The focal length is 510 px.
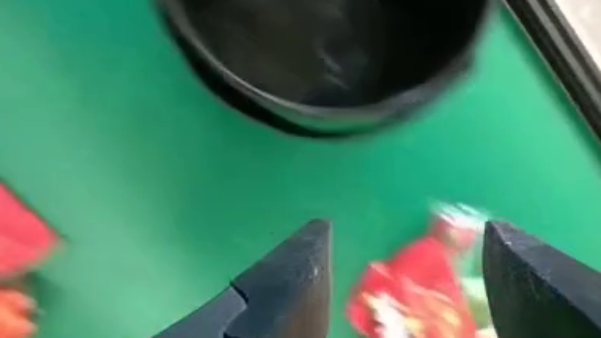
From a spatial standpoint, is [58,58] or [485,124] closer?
[58,58]

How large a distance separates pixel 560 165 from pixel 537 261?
302 millimetres

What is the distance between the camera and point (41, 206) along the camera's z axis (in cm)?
29.5

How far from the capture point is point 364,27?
31.9 cm

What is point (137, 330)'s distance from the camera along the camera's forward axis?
0.978ft

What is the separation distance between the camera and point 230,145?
312mm

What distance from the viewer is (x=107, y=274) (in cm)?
29.8

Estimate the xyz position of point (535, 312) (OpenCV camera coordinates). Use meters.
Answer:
(0.037, 0.023, 0.077)

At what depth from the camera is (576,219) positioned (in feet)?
1.12

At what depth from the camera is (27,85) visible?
29.9 cm

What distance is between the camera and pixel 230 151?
312 millimetres

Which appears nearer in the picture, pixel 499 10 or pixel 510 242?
pixel 510 242

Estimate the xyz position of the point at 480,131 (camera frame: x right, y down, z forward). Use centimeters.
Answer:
(12.2, -2.6, 33.5)

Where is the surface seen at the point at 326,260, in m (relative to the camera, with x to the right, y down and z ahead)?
(0.005, 0.016, 0.094)

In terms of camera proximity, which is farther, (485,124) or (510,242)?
(485,124)

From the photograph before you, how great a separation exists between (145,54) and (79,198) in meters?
0.09

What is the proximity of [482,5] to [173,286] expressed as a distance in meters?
0.22

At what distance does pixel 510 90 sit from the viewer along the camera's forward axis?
341mm

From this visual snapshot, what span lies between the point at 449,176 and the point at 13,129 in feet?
0.83

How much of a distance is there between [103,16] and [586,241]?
13.55 inches

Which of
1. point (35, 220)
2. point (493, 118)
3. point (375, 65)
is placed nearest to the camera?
point (35, 220)

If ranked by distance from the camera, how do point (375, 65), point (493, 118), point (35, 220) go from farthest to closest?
point (493, 118), point (375, 65), point (35, 220)
